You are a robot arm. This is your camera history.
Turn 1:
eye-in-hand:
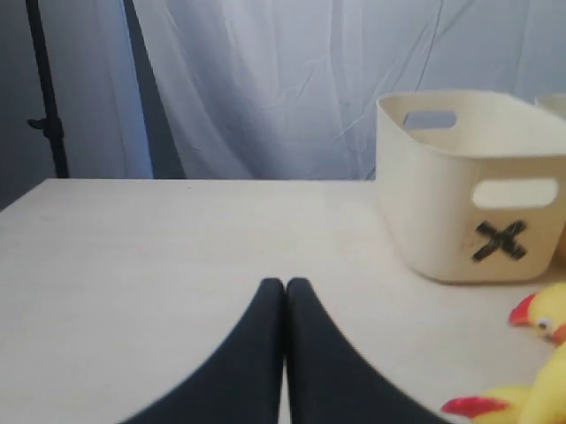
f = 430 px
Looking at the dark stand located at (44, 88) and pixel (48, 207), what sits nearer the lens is pixel (48, 207).
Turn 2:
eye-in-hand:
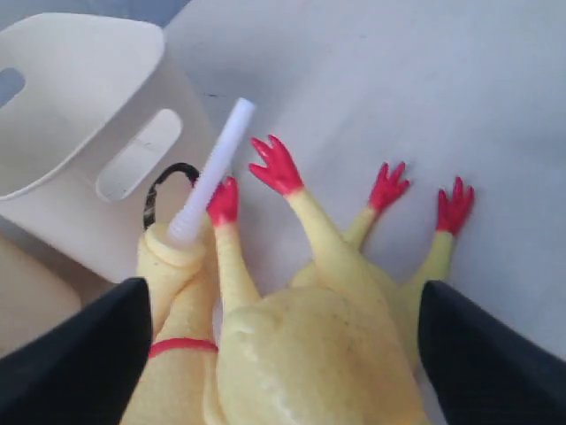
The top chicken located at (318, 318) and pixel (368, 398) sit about 32 millimeters from each other.
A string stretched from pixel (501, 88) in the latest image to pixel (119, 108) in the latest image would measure 319 millimeters.
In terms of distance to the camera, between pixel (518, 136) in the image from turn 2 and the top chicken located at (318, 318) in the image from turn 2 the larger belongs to pixel (518, 136) in the image from turn 2.
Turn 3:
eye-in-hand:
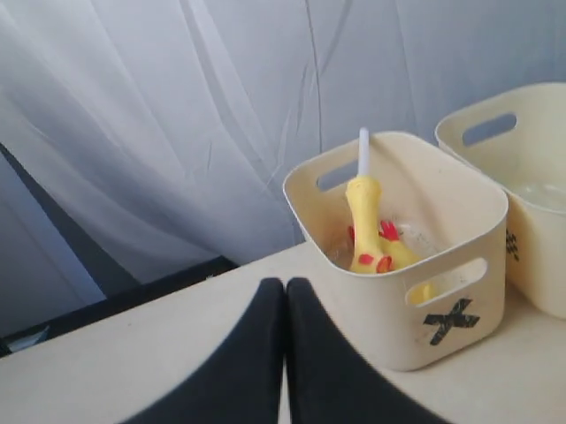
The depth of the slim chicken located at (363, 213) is 487 millimeters.
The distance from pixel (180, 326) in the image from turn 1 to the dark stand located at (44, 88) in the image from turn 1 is 556 millimeters.
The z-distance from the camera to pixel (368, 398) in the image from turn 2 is 159 millimeters.
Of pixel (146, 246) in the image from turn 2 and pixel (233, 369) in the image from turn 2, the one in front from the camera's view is pixel (233, 369) in the image from turn 2.
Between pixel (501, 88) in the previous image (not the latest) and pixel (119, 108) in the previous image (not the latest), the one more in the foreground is pixel (119, 108) in the previous image (not the latest).
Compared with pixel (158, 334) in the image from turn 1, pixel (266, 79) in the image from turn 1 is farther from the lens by 415 millimeters.
